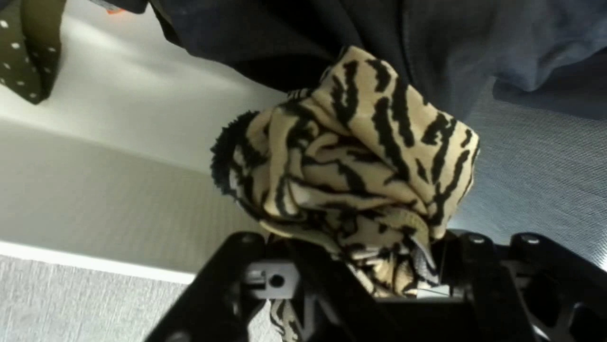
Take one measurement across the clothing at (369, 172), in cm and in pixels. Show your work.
Physical size ≈ 7.1 cm
Endpoints: (266, 109), (448, 220)
Size in pixels = √((448 - 266)² + (220 - 109)²) = 213 px
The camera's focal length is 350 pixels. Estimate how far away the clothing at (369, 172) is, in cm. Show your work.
Distance = focal length · physical size / size in pixels = 350 · 7.1 / 213 = 11.7 cm
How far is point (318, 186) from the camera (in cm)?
10.8
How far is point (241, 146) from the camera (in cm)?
12.0
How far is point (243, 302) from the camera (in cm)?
9.3
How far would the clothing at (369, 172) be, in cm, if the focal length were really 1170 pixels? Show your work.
Distance = focal length · physical size / size in pixels = 1170 · 7.1 / 213 = 39.0 cm
